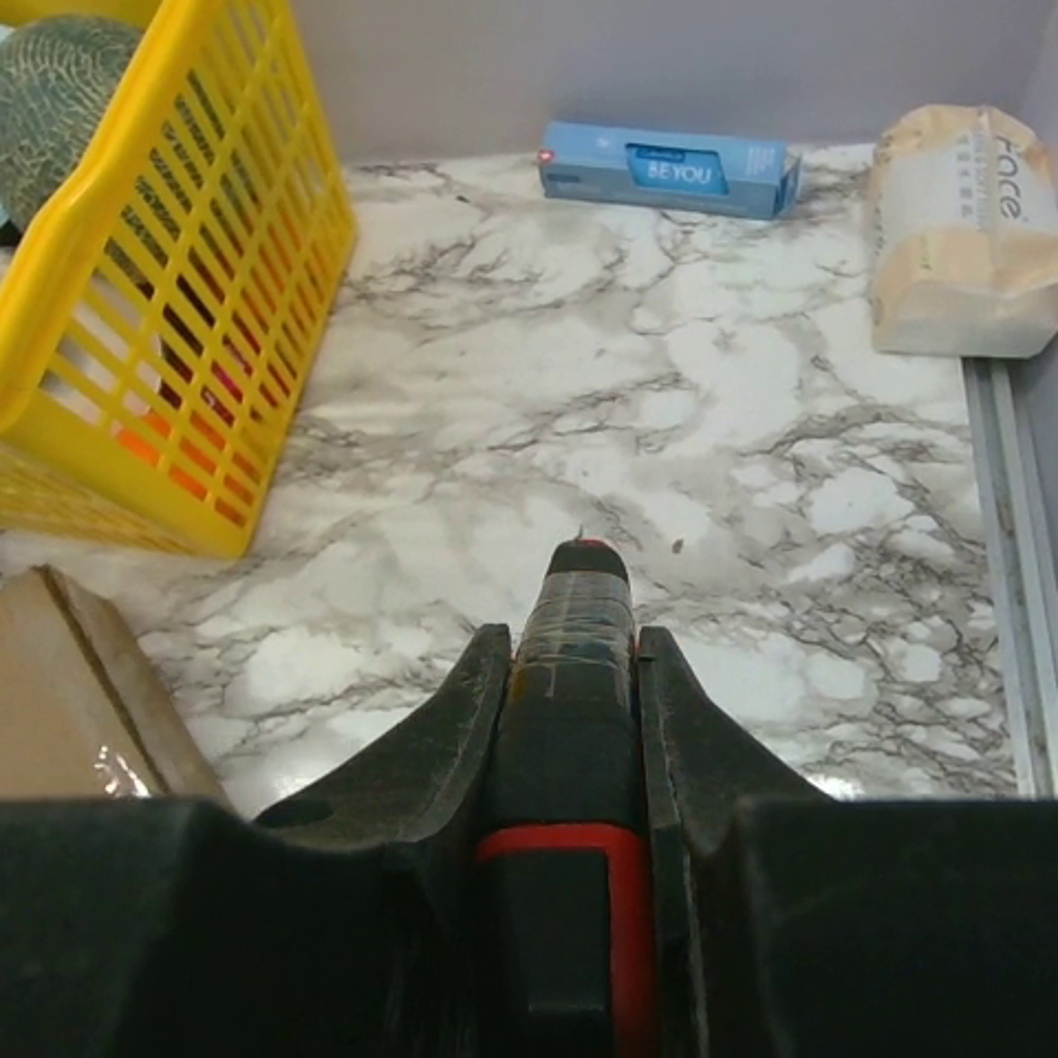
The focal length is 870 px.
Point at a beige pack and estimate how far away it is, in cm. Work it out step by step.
Position in the image: (977, 276)
Endpoints: (972, 108), (978, 357)
Apparent span = √((978 - 972)² + (357 - 108)²) = 249 px
Actual span ≈ 14.5 cm
Distance from the camera = focal length × actual span / apparent span = 870 × 14.5 / 249 = 50.7 cm
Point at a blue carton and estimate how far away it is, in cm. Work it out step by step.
Position in the image: (591, 164)
Endpoints: (538, 156), (797, 183)
Apparent span = √((797 - 538)² + (183 - 156)²) = 260 px
Actual span ≈ 17.1 cm
Distance from the camera = focal length × actual span / apparent span = 870 × 17.1 / 260 = 57.2 cm
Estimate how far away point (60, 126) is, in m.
0.376
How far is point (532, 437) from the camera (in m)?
0.530
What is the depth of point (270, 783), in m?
0.465
